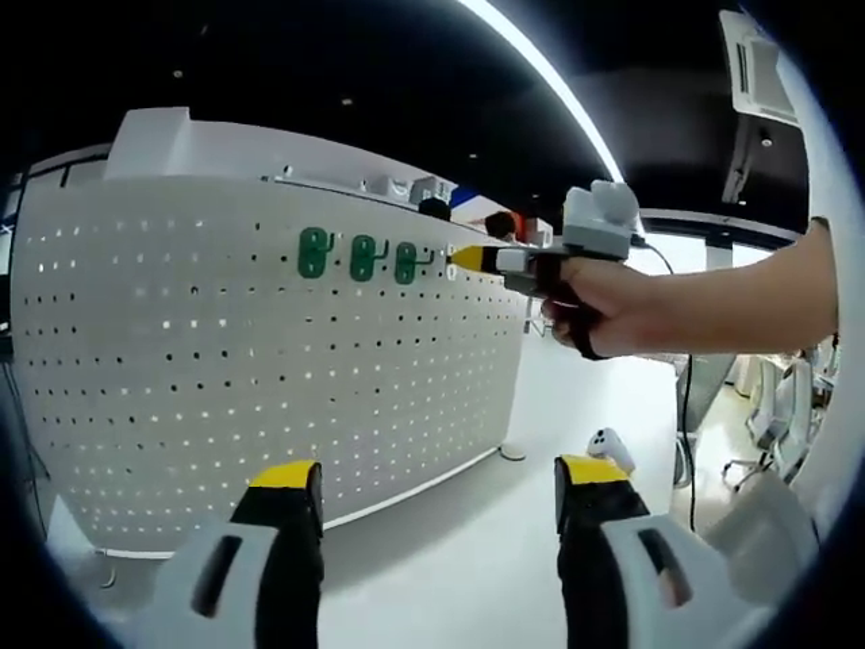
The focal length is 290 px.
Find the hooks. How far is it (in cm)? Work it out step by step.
Location: (362, 258)
Edge pixels: (367, 281), (370, 237)
Span in pixels = √((370 − 367)² + (281 − 237)²) = 44 px
Real span ≈ 4.2 cm
Distance = focal length × real span / span in pixels = 290 × 4.2 / 44 = 27.7 cm
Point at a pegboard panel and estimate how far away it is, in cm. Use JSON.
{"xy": [270, 365], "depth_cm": 21.6}
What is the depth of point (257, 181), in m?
0.176
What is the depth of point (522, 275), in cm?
25.2
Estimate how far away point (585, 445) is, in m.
0.517
